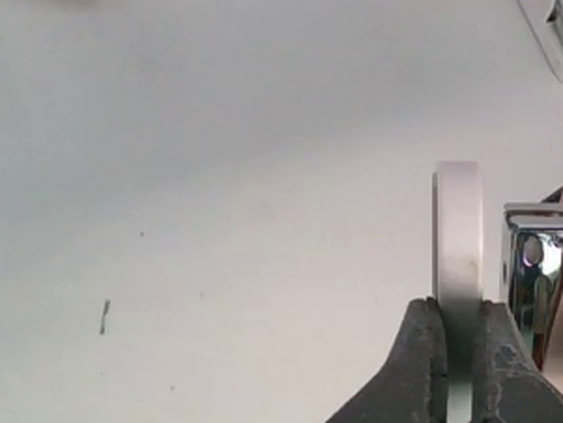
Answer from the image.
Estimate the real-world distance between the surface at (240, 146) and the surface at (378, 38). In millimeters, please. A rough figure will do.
93 mm
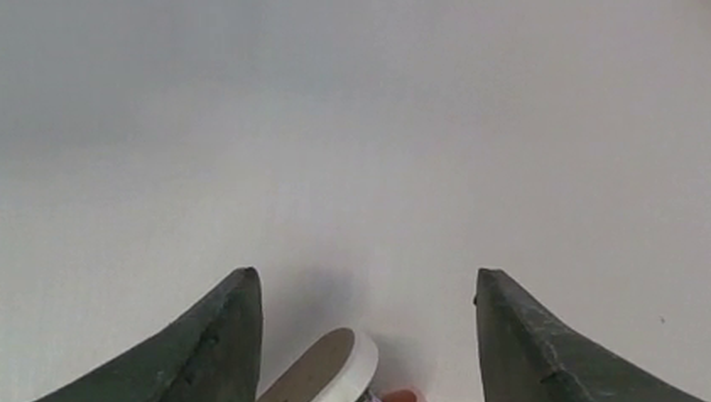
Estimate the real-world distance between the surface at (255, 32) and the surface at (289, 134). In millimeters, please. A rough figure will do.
27 mm
